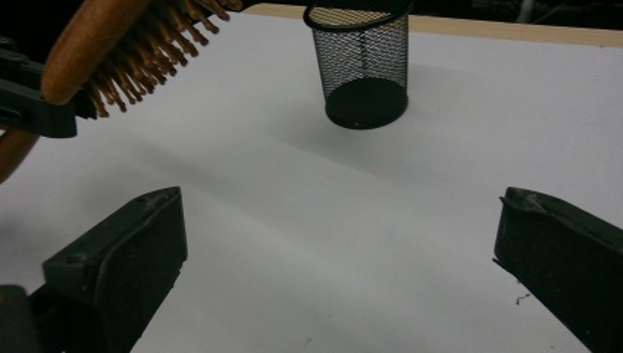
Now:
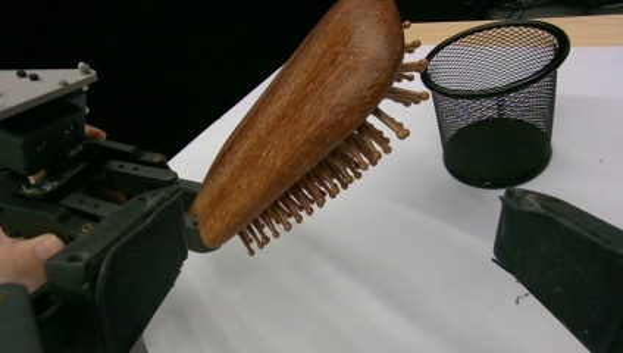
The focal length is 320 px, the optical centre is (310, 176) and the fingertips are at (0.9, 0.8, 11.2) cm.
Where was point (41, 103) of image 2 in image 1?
out of view
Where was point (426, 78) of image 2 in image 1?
[308, 16]
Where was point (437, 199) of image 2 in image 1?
[316, 137]
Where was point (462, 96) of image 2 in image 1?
[333, 30]
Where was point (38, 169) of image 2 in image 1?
out of view
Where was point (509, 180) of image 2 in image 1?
[374, 121]
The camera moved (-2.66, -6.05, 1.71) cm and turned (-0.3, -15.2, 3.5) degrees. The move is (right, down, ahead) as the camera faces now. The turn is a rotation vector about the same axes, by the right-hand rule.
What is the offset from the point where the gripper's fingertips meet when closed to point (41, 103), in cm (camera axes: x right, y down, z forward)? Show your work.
Match in image 1: out of view, so can't triangulate
Depth by eye ≈ 17.3 cm
Right of the camera ≈ -14.7 cm
Down from the camera ≈ -4.0 cm
From the fingertips = (right, down, depth) − fingertips = (-14.7, -4.0, 17.3) − (0.9, 0.8, 11.2) = (-15.6, -4.8, 6.1) cm
If I closed now, would that point be between the fingertips? no
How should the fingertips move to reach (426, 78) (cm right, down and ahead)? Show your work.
Match in image 1: (308, 16)
Lens distortion: small
Corrected for the turn = (308, 16) rotated by (0.3, 15.2, -3.5) degrees = (384, 7)
Parallax in y = 7 − 78 = -71 px
Pixels from centre = 7 − 176 = -169 px
Depth = (focal length × move down − pixels from centre × move ahead) ÷ parallax = (320 × (-6.05) − (-169) × 1.71) ÷ (-71) = (-1936 − (-288.99)) ÷ (-71) = -1647.01 ÷ (-71) = 23.2 cm
Right of the camera = (x − centre x) × depth ÷ focal length = (426 − 310) × 23.2 ÷ 320 = 8.4 cm
Down from the camera = (y − centre y) × depth ÷ focal length = (78 − 176) × 23.2 ÷ 320 = -7.1 cm
From the fingertips = (right, down, depth) − fingertips = (8.4, -7.1, 23.2) − (0.9, 0.8, 11.2) = (7.5, -7.9, 12.0) cm
If I closed now, would that point be between the fingertips? no
